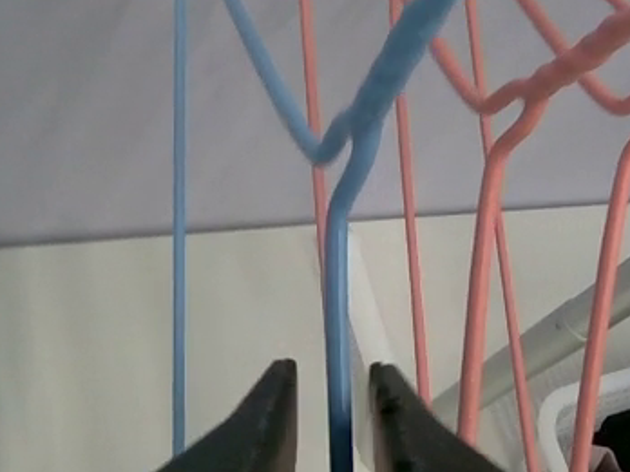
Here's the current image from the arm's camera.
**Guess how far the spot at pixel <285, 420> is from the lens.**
11.0 cm.

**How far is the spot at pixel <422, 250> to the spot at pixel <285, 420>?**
56.1 cm.

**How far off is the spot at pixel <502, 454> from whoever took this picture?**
57.6 cm.

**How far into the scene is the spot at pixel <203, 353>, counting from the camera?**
54.3 cm.

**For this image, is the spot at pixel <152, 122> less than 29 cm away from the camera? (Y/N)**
N.

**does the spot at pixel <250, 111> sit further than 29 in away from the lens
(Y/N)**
N.

